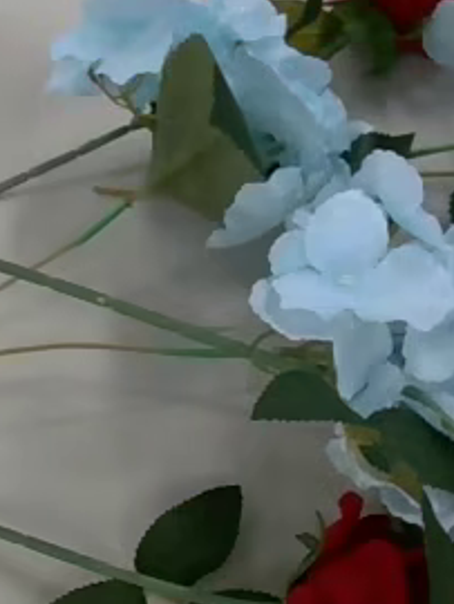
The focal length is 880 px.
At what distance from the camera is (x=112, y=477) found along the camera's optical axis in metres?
0.400

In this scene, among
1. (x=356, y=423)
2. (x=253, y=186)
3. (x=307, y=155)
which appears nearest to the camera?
(x=356, y=423)

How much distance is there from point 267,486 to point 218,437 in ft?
0.110

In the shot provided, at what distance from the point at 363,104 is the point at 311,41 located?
0.054 metres

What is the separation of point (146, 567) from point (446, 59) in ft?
1.040

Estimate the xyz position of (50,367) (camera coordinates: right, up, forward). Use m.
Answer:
(-0.089, -0.034, 0.438)

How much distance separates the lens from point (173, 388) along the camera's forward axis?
1.396 ft

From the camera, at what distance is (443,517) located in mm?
322

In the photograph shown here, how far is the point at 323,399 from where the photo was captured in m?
0.290

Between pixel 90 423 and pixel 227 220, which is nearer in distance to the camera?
pixel 227 220

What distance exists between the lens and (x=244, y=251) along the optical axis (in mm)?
469

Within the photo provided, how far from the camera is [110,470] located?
1.321ft

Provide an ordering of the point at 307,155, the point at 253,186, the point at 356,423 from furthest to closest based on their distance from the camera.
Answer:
the point at 307,155 > the point at 253,186 > the point at 356,423

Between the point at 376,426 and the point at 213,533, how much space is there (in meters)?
0.095

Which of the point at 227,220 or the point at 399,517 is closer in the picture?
the point at 399,517

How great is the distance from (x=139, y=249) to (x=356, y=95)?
15.9cm

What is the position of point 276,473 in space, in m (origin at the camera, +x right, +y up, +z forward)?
(0.022, -0.077, 0.395)

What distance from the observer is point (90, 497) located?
0.395 meters

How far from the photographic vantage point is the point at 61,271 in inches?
18.62

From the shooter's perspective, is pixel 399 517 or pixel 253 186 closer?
pixel 399 517

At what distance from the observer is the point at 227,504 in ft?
1.216

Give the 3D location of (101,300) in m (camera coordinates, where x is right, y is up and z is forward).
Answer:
(-0.063, 0.000, 0.438)

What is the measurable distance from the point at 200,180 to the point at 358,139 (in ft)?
0.251
